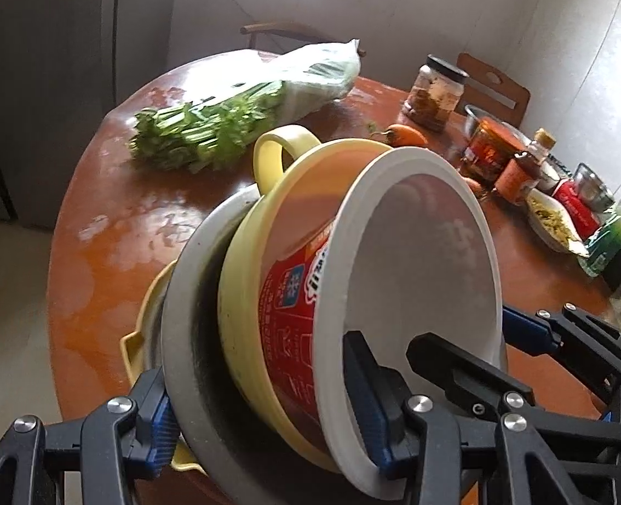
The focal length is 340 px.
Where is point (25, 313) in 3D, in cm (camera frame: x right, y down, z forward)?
(-90.1, 20.1, 77.5)

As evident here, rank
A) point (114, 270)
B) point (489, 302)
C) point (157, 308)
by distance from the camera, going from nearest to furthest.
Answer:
point (489, 302)
point (157, 308)
point (114, 270)

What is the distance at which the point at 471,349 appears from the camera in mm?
131

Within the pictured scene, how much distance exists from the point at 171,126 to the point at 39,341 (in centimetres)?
90.7

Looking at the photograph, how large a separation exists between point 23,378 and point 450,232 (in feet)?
3.596

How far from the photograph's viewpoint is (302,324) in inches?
3.22

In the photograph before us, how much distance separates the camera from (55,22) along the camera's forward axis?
0.471 metres

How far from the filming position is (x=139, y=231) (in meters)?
0.255

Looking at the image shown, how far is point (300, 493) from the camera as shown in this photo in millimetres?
82

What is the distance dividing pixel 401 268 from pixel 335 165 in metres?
0.057

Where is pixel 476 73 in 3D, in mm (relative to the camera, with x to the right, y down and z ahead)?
(703, -724, 1124)

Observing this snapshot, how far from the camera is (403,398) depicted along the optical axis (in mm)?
84

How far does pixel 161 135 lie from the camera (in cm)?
28.8

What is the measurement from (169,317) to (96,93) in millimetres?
851

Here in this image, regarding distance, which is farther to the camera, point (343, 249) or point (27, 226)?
point (27, 226)

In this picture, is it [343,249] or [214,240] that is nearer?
[343,249]

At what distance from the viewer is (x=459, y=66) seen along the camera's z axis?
1.099m

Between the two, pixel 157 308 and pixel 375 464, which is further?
pixel 157 308

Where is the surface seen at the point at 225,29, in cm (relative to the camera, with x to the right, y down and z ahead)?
(-31.4, -89.1, 109.4)

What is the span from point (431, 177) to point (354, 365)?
65 millimetres

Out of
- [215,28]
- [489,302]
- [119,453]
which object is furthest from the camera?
[215,28]

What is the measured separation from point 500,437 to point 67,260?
283 millimetres

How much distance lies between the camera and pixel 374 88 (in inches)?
27.10
